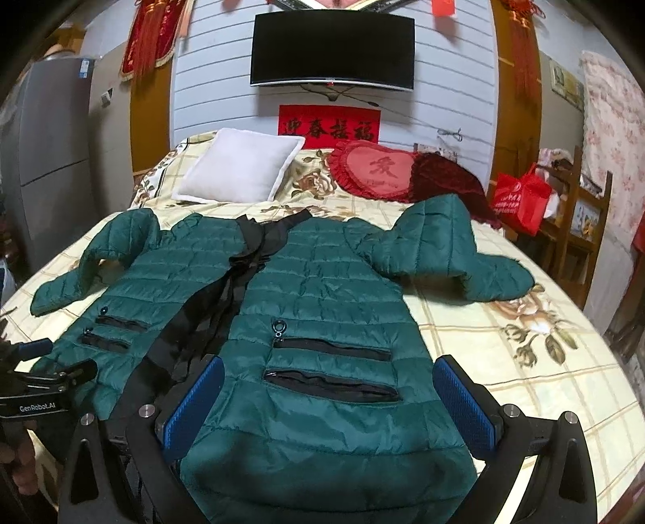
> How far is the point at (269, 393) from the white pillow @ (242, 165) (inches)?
approximately 32.7 inches
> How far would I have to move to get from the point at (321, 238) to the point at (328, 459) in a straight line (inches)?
approximately 14.5 inches
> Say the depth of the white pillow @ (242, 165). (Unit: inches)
approximately 30.7 inches
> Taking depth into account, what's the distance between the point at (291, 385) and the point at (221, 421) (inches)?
approximately 2.4 inches
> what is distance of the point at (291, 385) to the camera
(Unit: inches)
approximately 7.2 inches
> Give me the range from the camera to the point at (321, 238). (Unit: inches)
approximately 17.4 inches
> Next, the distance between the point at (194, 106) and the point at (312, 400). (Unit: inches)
approximately 57.0 inches
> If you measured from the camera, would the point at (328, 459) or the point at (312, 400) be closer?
the point at (328, 459)
